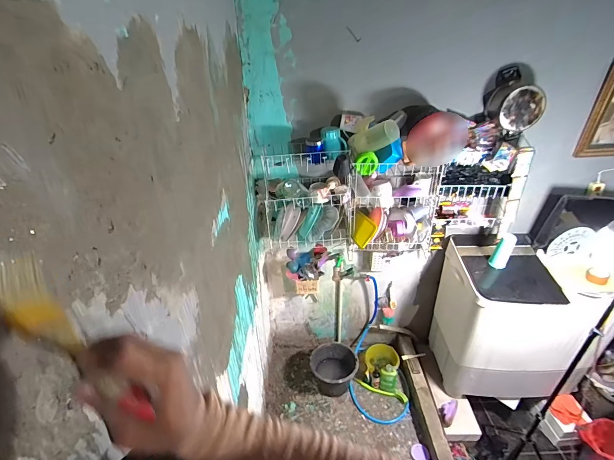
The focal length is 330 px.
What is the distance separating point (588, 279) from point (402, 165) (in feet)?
3.557

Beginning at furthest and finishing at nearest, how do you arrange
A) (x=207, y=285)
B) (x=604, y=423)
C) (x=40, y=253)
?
(x=604, y=423) > (x=207, y=285) > (x=40, y=253)

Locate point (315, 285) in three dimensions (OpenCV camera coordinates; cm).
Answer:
(5.0, 34.2, 202.7)

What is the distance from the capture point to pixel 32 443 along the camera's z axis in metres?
0.308

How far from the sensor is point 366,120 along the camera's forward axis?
1461mm

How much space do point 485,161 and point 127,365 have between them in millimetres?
1619

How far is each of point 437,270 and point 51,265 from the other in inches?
77.23

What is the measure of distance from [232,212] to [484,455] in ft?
6.326

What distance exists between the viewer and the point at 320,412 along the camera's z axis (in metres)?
2.069

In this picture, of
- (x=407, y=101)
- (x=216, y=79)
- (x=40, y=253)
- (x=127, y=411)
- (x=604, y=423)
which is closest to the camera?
(x=127, y=411)

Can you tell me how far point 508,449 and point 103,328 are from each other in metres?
2.271

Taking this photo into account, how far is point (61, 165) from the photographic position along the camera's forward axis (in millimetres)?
352

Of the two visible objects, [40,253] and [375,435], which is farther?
[375,435]

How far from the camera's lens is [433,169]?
1.493 meters

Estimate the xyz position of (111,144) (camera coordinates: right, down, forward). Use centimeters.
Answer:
(-26.2, -11.5, 44.2)

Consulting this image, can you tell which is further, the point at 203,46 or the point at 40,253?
the point at 203,46

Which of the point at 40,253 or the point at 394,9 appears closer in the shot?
the point at 40,253

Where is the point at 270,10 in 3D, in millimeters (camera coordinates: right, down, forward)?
(-147, -878, 1316)

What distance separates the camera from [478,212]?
5.678 ft

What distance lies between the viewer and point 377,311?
7.389 feet

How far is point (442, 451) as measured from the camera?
5.648ft

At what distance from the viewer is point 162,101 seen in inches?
23.94

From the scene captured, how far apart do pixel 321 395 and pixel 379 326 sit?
59.9 centimetres
